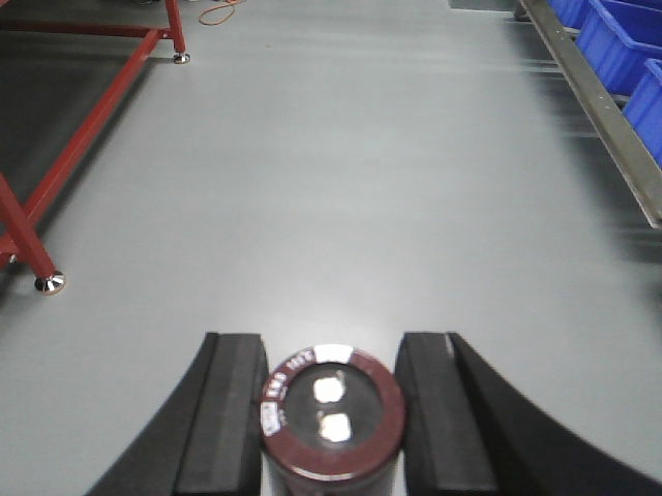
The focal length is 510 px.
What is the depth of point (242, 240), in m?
1.585
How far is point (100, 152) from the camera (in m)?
1.942
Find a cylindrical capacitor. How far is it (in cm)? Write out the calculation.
Location: (332, 407)
Edge pixels: (261, 420), (403, 420)
Size in pixels = 403 - 261 = 142 px
Real size: about 2.8 cm
Depth = focal length * real size / size in pixels = 510 * 2.8 / 142 = 10.1 cm
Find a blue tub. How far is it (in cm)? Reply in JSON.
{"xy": [642, 111], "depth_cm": 143.8}
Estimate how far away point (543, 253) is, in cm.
157.8
